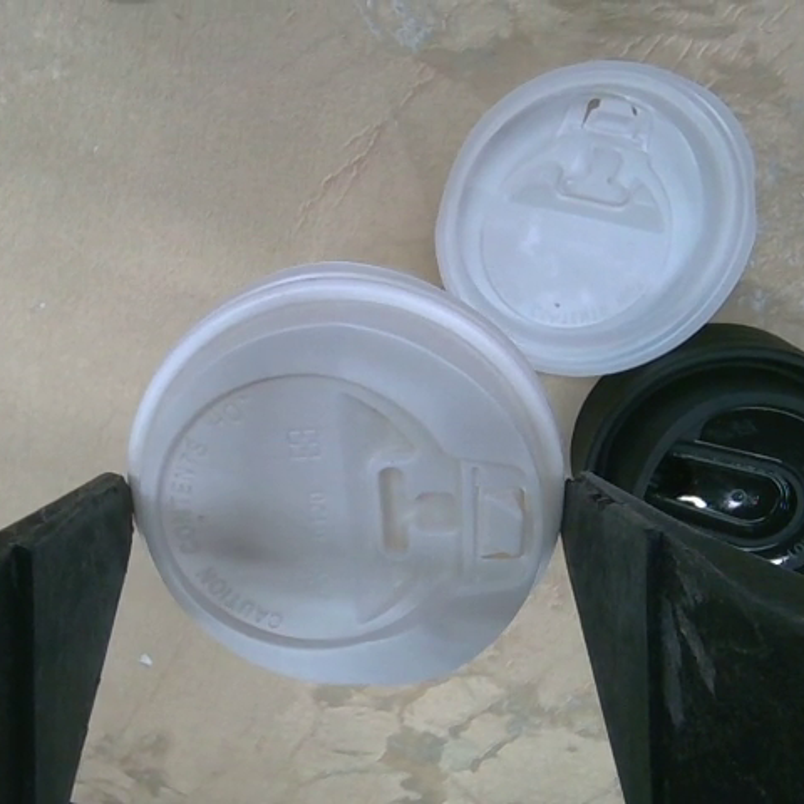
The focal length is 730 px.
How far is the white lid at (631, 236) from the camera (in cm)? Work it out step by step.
Physical span ≈ 9.1 cm
Opposite edges: (491, 110), (714, 311)
Apparent span = √((714 − 491)² + (311 − 110)²) = 300 px
Distance from the camera = focal length × physical span / apparent span = 730 × 9.1 / 300 = 22.1 cm
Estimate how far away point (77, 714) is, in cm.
11.9
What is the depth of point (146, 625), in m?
0.30
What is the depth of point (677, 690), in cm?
9.7
